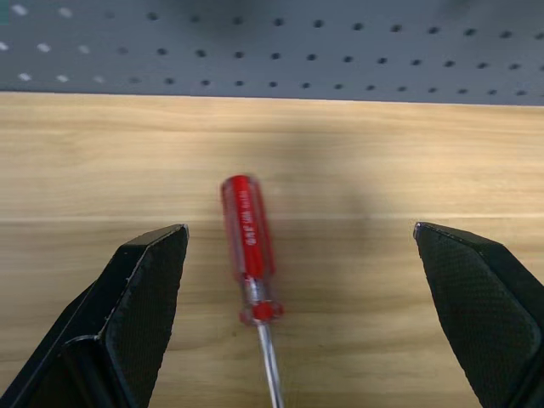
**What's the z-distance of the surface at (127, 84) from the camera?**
Approximately 237 millimetres.

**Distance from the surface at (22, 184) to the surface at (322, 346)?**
Approximately 201 millimetres.

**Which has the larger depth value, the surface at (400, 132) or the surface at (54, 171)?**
The surface at (400, 132).

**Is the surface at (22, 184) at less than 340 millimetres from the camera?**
Yes.

